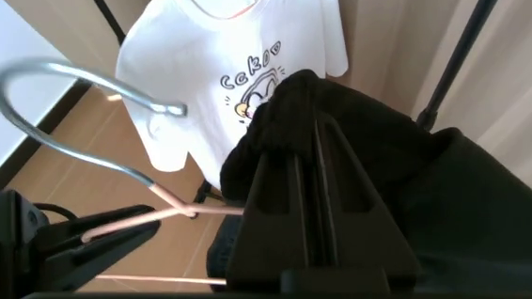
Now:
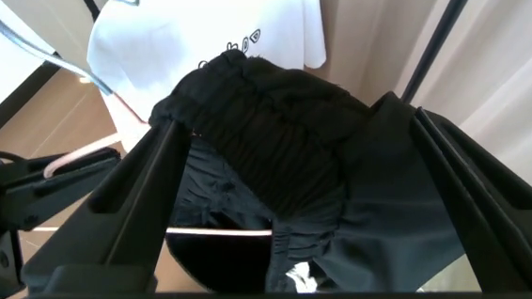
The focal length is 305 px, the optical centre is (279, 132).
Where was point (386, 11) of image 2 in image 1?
[407, 13]
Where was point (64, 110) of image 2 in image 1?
[94, 128]
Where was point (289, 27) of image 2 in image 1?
[309, 37]
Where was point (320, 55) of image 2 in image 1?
[342, 63]
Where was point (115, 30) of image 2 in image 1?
[139, 53]
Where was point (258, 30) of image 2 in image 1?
[279, 42]
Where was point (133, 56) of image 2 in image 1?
[159, 78]
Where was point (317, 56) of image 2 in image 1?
[338, 65]
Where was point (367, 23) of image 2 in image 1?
[387, 26]
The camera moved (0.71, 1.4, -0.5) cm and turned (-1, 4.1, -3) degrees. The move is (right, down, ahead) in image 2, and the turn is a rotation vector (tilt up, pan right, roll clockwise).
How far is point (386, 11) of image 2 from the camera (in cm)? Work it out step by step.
Same point in image 1: (407, 13)
Lens distortion: small
With the camera's turn undone = (407, 13) rotated by (1, -4.1, 3) degrees = (389, 16)
Disparity in y = 16 - 11 = 5 px, too small to triangulate
Depth: about 74.4 cm
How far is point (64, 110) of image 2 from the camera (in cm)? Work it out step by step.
Same point in image 1: (94, 128)
Lens distortion: small
With the camera's turn undone = (94, 128) rotated by (1, -4.1, 3) degrees = (63, 112)
Disparity in y = 112 - 110 = 2 px, too small to triangulate
Depth: about 169.6 cm
